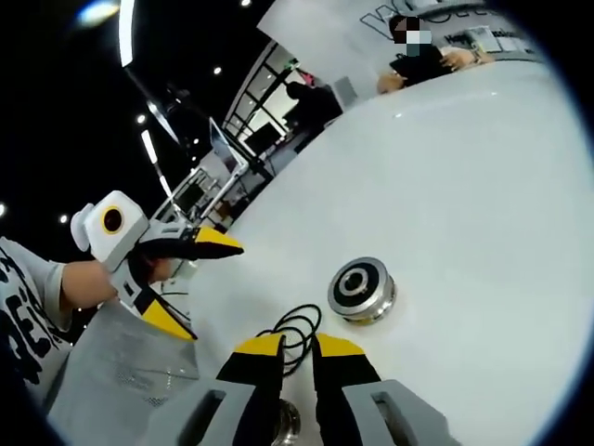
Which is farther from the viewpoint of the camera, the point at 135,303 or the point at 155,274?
the point at 155,274

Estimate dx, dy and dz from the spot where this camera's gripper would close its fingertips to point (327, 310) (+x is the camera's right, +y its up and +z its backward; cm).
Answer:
(1.7, 0.6, -1.5)

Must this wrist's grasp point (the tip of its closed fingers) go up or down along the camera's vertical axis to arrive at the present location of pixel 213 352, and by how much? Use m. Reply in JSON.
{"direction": "down", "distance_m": 0.084}

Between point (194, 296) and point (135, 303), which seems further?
point (194, 296)

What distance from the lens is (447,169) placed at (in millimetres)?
138

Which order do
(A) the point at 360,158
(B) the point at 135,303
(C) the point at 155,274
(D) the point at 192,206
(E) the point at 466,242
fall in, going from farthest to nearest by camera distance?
(D) the point at 192,206 → (A) the point at 360,158 → (C) the point at 155,274 → (B) the point at 135,303 → (E) the point at 466,242

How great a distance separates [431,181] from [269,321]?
7.98 inches

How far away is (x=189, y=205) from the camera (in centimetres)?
244.4

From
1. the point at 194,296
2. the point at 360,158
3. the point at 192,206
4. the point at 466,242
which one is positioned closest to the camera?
the point at 466,242

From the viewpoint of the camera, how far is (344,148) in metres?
0.386

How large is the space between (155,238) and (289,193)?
29.9 centimetres

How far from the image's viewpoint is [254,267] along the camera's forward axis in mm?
284

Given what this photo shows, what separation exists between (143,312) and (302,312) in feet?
0.469

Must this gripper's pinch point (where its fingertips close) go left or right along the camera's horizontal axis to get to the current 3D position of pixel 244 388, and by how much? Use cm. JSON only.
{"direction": "left", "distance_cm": 2.2}

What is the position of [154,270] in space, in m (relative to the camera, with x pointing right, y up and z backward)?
(-0.176, -0.042, -0.190)

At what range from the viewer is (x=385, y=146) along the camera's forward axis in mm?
258

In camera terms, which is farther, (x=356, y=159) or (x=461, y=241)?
(x=356, y=159)

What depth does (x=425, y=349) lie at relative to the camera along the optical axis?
0.073 m

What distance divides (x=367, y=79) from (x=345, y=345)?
1.944m

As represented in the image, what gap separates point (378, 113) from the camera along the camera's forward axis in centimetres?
41.8

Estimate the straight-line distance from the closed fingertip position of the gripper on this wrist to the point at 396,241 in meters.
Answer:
0.092

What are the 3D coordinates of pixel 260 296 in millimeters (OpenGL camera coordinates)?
(-45, -70, -217)

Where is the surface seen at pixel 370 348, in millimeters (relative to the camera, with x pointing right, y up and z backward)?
(42, -66, -96)

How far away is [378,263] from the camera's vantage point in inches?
4.40

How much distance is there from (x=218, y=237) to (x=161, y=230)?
3.15 inches

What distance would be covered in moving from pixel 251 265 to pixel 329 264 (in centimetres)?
16.2

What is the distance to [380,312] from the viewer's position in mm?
103
